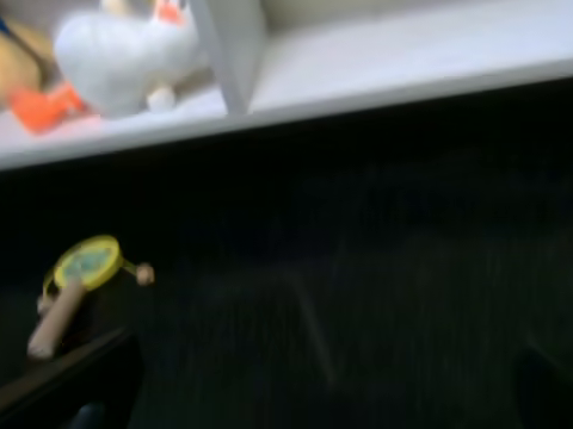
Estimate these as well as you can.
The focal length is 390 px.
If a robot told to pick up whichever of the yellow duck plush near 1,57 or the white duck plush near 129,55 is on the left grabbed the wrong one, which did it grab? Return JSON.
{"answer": "the white duck plush"}
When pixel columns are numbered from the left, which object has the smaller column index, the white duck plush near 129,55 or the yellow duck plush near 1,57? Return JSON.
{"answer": "the yellow duck plush"}
